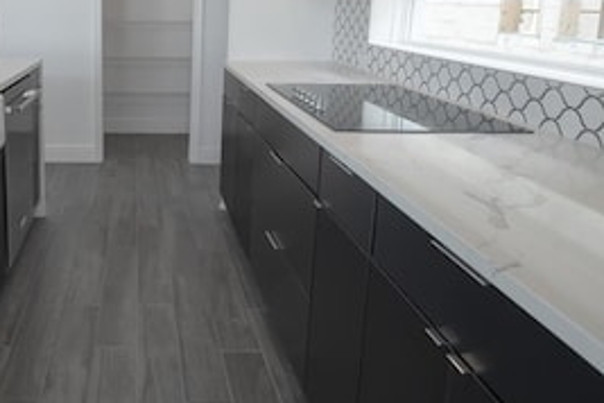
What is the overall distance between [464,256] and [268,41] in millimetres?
2475

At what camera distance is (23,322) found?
6.98 feet

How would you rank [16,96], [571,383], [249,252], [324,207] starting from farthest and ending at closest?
1. [249,252]
2. [16,96]
3. [324,207]
4. [571,383]

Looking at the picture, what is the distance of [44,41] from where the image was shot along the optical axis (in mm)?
3753

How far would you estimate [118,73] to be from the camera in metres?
4.97

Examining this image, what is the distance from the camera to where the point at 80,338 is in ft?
6.94

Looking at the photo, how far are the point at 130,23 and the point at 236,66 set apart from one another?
244 cm

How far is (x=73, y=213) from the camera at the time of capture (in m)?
3.20

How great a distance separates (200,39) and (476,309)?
346cm

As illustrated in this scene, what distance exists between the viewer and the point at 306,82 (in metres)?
2.51

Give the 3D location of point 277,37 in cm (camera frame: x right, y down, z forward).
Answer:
(-16, -98, 322)

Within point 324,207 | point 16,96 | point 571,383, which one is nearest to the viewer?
point 571,383

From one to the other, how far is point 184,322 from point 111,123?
3.31 meters

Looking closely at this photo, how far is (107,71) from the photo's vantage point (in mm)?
4931

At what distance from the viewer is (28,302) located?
226 cm

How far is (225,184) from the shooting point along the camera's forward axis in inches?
129

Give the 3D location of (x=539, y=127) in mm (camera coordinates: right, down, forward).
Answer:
(646, -241, 1851)

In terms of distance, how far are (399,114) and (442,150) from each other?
434 mm

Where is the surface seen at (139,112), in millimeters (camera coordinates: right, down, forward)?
(-1622, -877, 5176)

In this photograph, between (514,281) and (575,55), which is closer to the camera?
(514,281)

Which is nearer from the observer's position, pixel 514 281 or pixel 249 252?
pixel 514 281

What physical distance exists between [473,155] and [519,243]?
0.55 m
